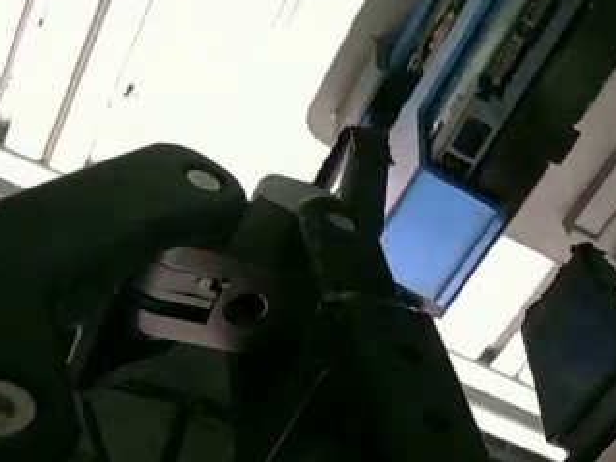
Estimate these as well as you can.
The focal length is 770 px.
**How far into the scene is pixel (246,211), counting from the camera? (Unit: millimeters) Just the number.**
113

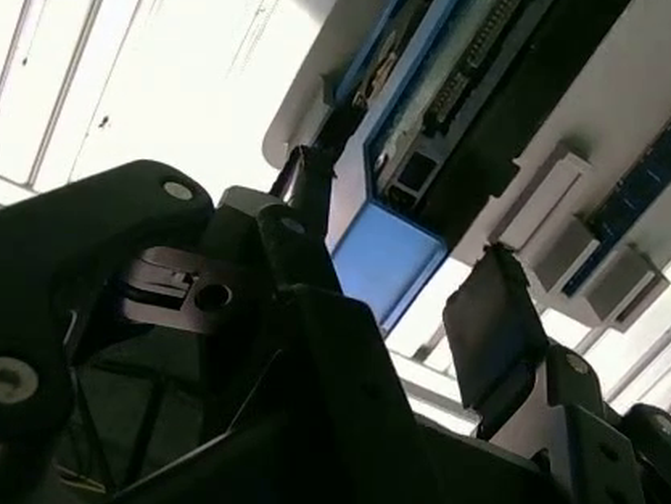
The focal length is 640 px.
**How far into the scene is pixel (24,50), counting from the camera? (Unit: millimeters) Just the number.**
276

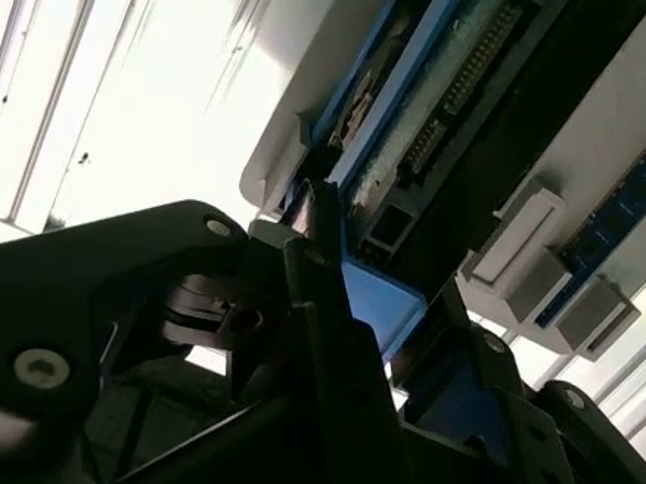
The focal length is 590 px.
**How far into the scene is pixel (58,148), counting from the camera? (Unit: millimeters) Just the number.**
268

